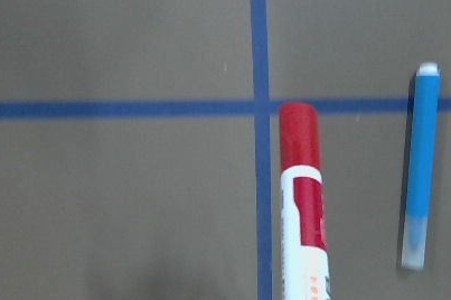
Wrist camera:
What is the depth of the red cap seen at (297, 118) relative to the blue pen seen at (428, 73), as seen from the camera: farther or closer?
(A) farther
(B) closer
(B) closer
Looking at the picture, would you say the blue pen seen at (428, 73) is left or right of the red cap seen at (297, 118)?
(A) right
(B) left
(A) right
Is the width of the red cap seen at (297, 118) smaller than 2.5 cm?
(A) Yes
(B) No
(A) Yes
